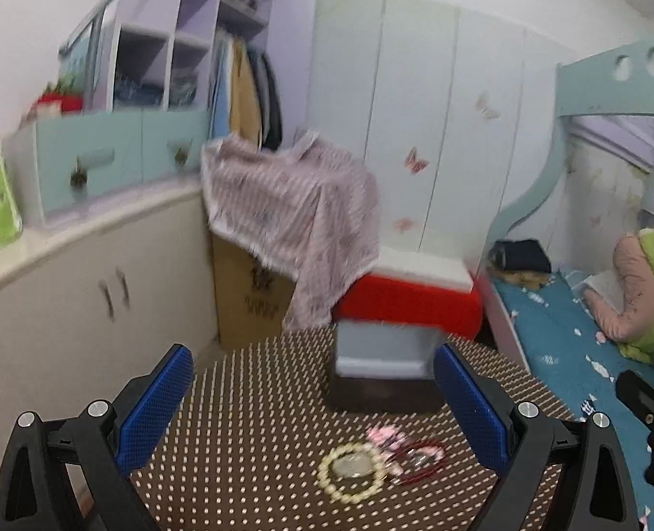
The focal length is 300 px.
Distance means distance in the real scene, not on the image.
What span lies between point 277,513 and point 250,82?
138.8 cm

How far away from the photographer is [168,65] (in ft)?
2.448

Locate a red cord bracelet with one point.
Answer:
(421, 460)

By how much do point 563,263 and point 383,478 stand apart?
1.874 metres

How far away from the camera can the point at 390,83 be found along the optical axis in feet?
4.403

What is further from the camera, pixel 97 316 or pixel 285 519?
pixel 97 316

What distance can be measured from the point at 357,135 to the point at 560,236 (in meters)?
1.347

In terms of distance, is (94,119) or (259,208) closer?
(94,119)

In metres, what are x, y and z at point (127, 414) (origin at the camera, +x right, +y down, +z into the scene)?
(-0.056, 0.043, 0.063)

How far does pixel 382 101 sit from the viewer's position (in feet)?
4.577

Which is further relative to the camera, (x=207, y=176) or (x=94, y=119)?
(x=207, y=176)

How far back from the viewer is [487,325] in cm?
147.9

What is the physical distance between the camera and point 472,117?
1.310 meters

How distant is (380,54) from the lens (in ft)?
4.214

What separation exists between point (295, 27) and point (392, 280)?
144.1 cm

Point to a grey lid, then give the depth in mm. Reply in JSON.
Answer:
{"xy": [385, 365], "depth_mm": 402}

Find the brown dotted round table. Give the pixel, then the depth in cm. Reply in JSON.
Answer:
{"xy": [266, 510], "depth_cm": 20.2}

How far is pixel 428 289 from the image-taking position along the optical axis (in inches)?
54.61

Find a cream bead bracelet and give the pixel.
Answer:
(352,472)

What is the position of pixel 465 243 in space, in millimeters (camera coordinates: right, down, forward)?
(799, -124, 1602)

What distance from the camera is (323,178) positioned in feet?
3.147
